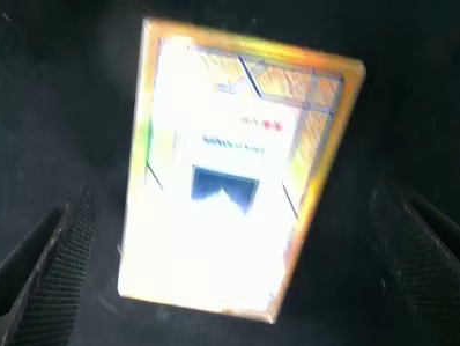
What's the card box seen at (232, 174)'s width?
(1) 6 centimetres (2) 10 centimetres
(1) 6 centimetres
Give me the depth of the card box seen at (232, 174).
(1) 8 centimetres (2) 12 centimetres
(2) 12 centimetres
